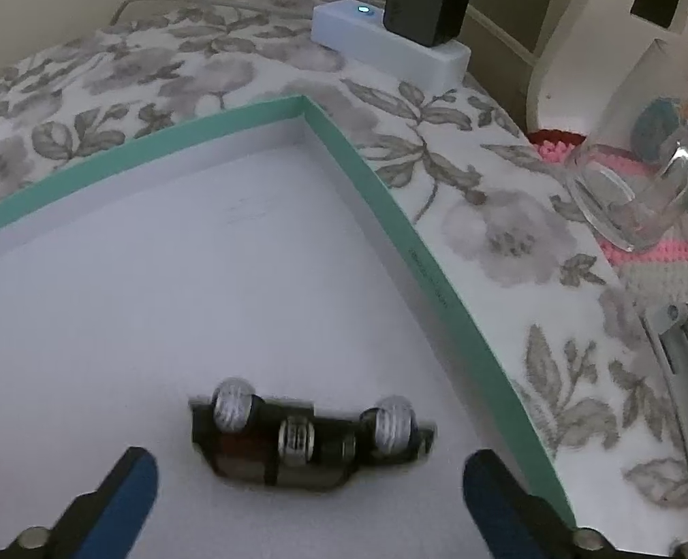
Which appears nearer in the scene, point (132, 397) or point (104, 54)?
point (132, 397)

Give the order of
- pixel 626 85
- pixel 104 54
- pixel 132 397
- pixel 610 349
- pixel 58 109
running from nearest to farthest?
pixel 132 397 → pixel 610 349 → pixel 626 85 → pixel 58 109 → pixel 104 54

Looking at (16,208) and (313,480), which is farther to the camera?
(16,208)

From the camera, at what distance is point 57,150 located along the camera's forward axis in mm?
214

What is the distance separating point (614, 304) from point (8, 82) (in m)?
0.513

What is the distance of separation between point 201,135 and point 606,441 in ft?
0.762

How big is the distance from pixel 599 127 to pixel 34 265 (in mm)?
340

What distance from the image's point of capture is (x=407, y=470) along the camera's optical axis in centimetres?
13.3

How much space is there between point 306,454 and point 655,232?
0.246 metres

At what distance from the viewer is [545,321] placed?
175 millimetres

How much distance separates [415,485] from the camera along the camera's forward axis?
0.131 metres

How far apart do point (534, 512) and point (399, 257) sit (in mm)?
114

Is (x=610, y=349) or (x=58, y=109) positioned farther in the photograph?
(x=58, y=109)

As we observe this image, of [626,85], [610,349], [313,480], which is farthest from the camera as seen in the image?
[626,85]

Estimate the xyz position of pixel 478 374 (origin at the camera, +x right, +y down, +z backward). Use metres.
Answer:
(0.047, 0.032, -0.139)

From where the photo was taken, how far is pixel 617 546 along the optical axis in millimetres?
121

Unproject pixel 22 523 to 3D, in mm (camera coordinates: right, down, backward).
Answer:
(-122, 89, -104)

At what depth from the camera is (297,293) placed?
0.168 meters

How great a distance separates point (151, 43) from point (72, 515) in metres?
0.361

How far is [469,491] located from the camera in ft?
0.296

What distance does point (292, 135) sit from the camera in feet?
0.687

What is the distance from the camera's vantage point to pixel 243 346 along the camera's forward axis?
0.502 ft

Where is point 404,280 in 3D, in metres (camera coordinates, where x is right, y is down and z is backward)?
(0.024, 0.000, -0.167)
